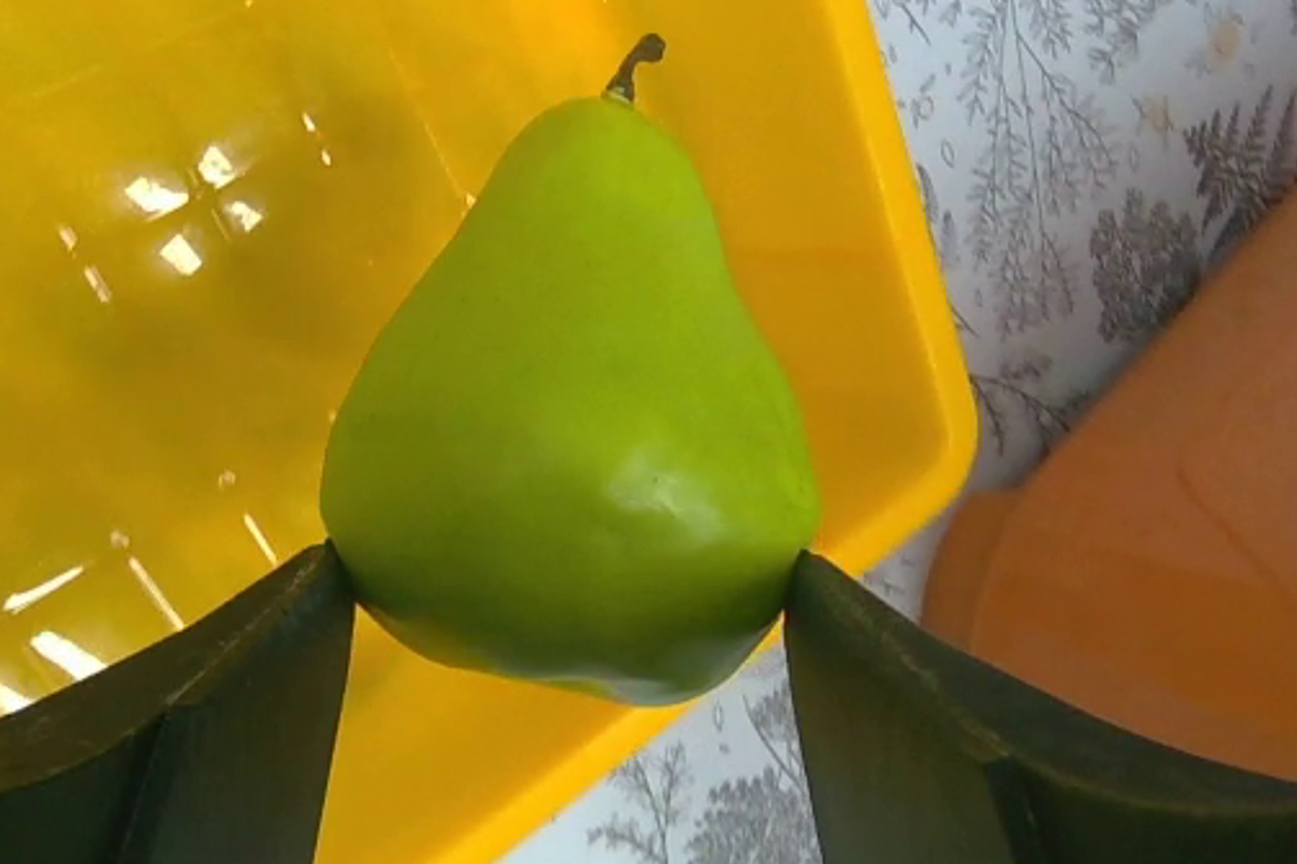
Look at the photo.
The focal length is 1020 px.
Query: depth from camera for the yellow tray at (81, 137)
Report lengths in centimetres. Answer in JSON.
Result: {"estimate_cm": 19.2}
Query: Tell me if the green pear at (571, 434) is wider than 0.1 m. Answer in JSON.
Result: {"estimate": false}
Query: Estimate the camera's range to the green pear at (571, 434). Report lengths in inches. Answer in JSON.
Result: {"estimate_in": 4.7}
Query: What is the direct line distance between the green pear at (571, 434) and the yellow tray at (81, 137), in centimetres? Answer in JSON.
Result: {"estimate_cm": 13.2}
